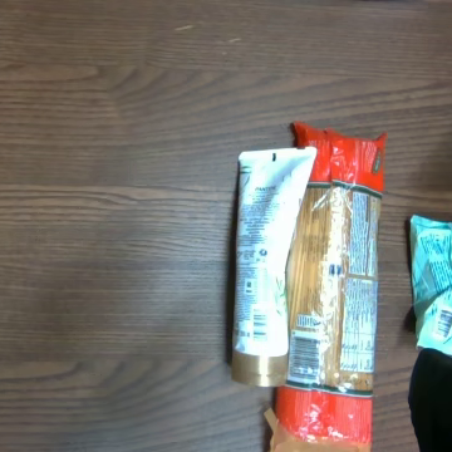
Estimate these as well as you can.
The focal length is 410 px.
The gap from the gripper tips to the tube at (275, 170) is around 12 in.
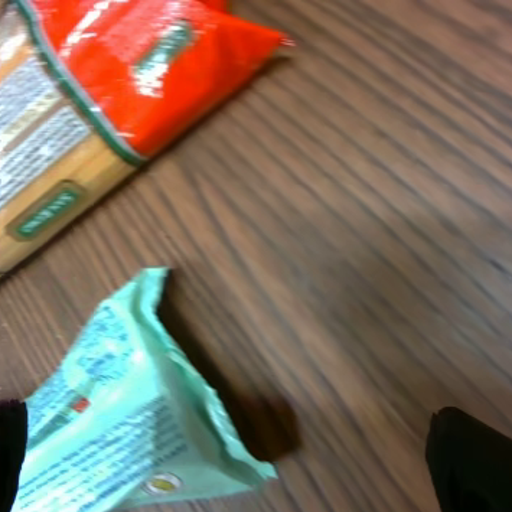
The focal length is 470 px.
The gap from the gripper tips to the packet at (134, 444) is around 2 in.
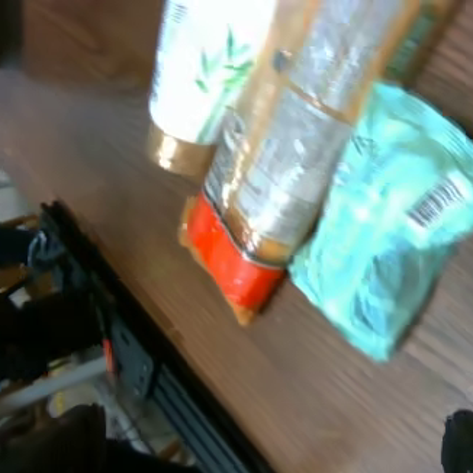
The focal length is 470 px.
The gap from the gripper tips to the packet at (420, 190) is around 6 in.
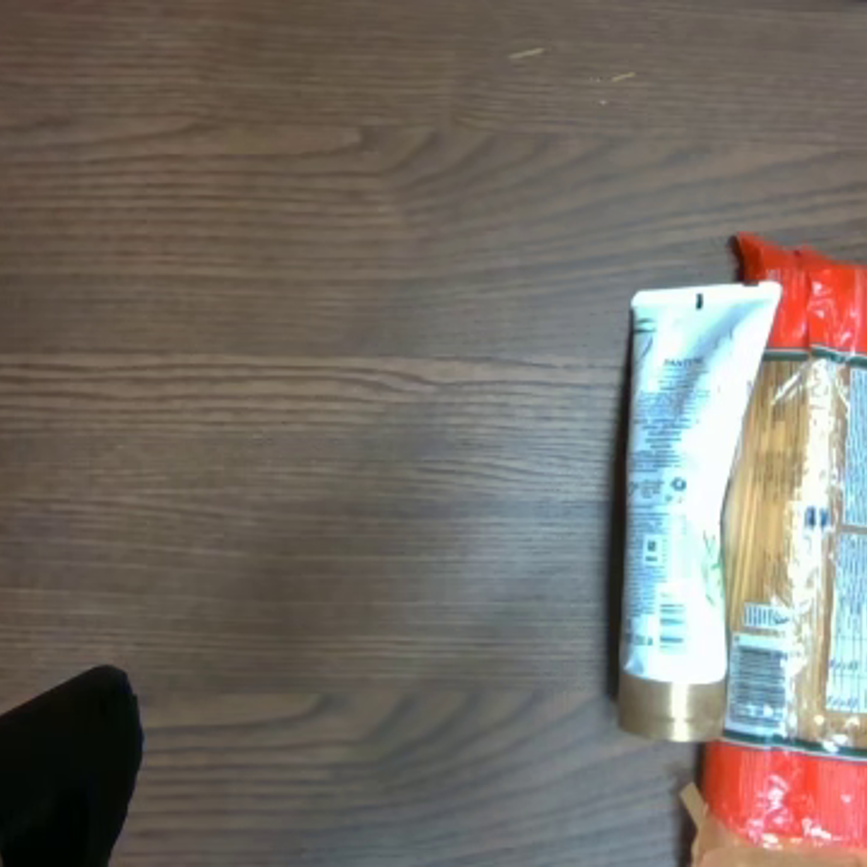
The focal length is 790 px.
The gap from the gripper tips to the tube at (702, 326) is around 12 in.
